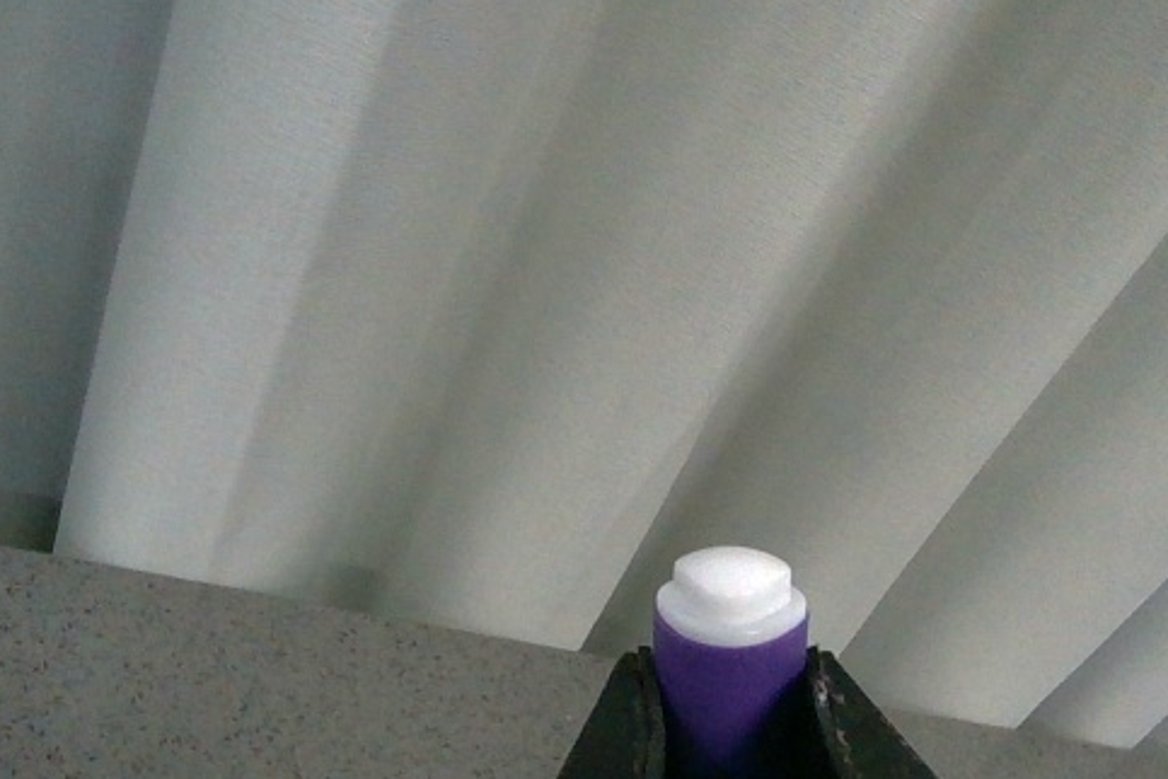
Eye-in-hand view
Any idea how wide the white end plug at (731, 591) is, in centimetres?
About 1.4 cm across.

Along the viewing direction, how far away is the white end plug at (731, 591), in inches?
It's roughly 3.5 in from the lens.

